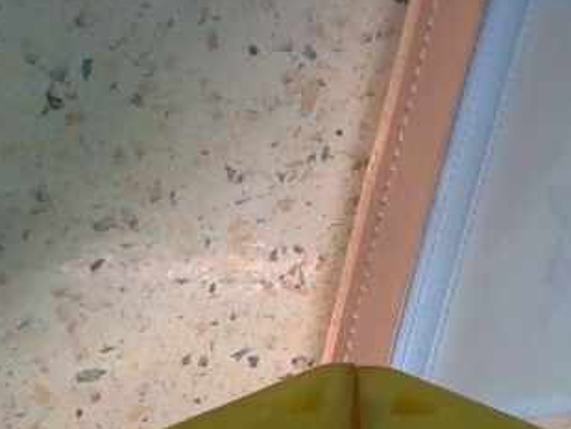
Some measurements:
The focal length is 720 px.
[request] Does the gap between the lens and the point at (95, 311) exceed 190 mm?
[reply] No
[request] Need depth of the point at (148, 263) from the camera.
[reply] 122 mm
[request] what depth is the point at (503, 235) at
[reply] 140 mm
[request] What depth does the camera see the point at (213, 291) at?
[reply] 129 mm
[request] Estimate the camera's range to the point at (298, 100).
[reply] 121 mm
